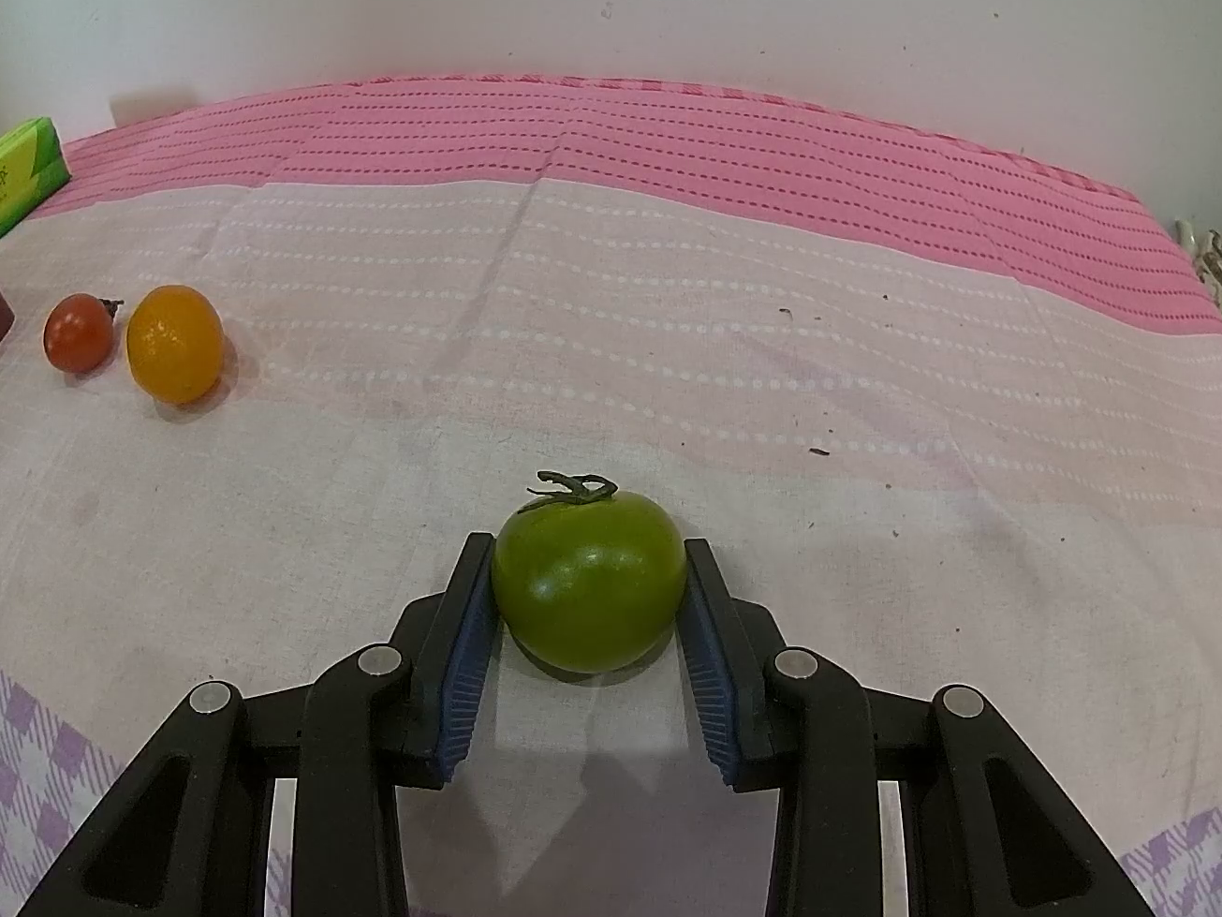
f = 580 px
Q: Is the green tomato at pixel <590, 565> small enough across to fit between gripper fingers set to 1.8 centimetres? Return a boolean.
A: false
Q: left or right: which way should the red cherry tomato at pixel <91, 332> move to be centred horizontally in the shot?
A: right
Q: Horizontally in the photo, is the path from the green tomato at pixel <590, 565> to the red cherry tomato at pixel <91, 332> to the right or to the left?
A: left
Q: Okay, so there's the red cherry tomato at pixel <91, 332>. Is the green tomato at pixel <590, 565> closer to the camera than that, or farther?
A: closer
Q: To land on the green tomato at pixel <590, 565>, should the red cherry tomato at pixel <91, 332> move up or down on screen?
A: down
